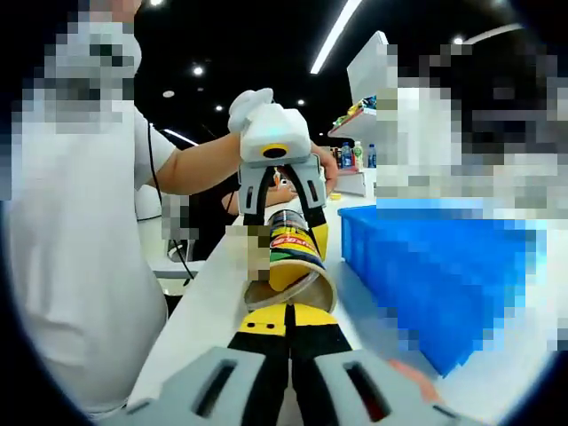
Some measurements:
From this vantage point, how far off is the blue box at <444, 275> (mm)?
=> 72
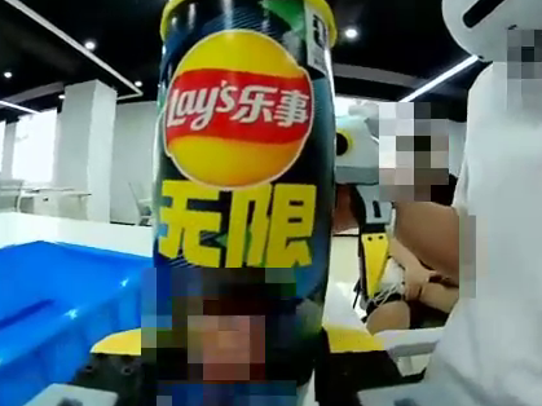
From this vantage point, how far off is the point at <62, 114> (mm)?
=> 3278
